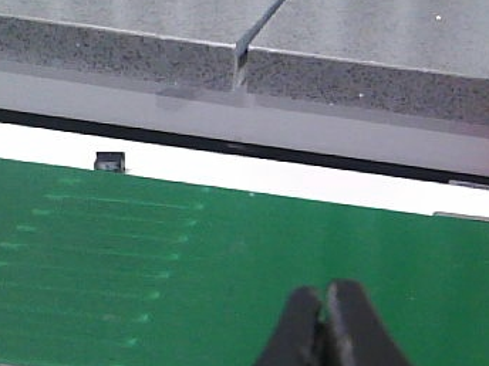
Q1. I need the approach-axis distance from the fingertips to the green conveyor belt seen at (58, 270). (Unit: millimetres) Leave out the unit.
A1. 170

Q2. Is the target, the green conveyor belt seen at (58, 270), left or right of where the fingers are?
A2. left

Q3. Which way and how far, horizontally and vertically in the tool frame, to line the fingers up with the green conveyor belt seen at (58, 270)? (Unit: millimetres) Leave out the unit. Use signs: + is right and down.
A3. [-118, 87]

